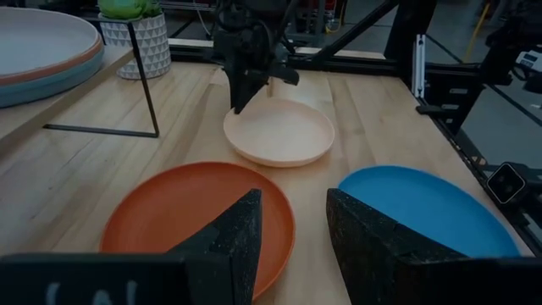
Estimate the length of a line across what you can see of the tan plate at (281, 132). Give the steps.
Real span ≈ 18.4 cm
Edge pixels: (225, 132), (334, 132)
Span in the image = 334 - 225 = 109 px
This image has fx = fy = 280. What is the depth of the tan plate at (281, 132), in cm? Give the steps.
Depth = focal length * real span / span in the image = 280 * 18.4 / 109 = 47.3 cm
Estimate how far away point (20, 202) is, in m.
0.332
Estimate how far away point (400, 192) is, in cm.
36.9
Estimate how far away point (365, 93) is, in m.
0.626
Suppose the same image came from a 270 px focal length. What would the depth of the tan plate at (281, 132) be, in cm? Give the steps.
Depth = focal length * real span / span in the image = 270 * 18.4 / 109 = 45.6 cm
